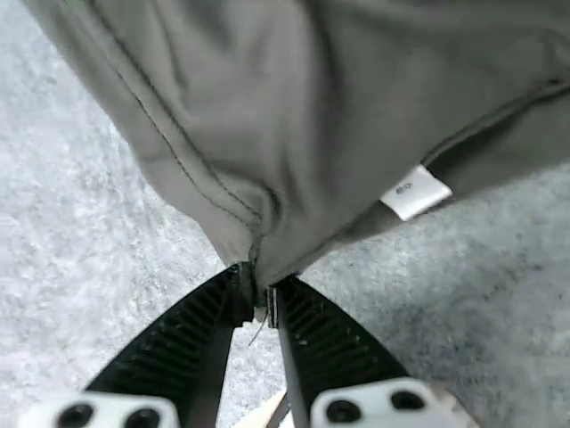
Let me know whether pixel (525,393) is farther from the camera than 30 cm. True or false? false
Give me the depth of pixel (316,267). 16.9 cm
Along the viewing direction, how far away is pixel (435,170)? 14.6 cm
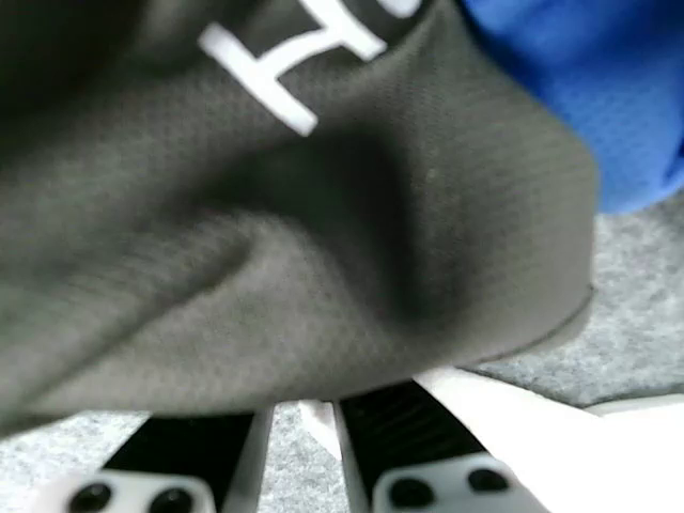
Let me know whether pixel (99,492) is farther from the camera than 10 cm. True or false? false
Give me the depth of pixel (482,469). 7.6 cm
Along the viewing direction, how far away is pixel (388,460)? 8.0 cm
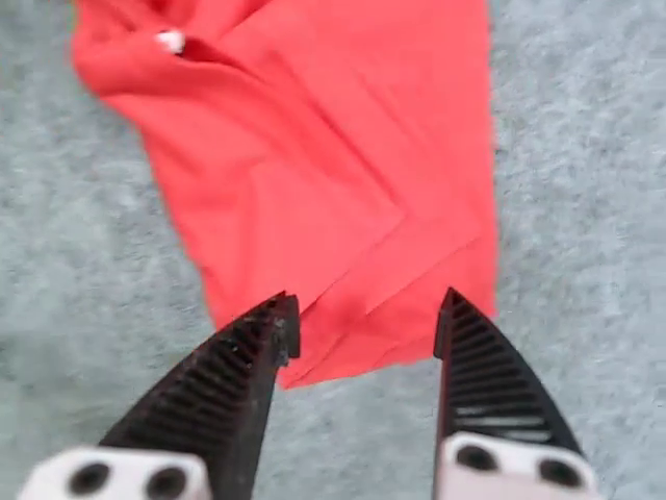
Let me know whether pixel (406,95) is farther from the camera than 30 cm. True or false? false
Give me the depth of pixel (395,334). 20.9 cm
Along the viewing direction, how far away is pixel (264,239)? 19.0 cm
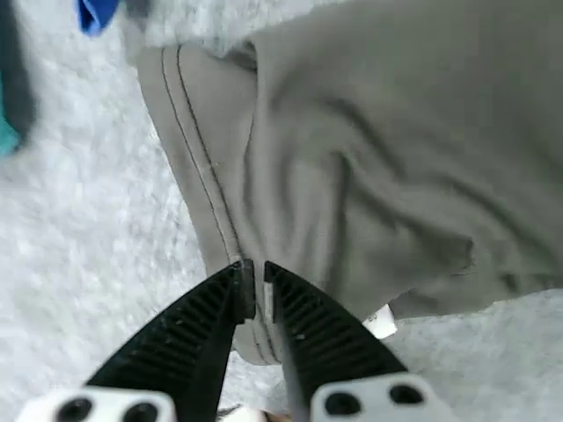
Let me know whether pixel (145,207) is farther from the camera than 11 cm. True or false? true
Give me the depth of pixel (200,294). 11.4 cm
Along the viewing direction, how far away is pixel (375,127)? 17.9 cm
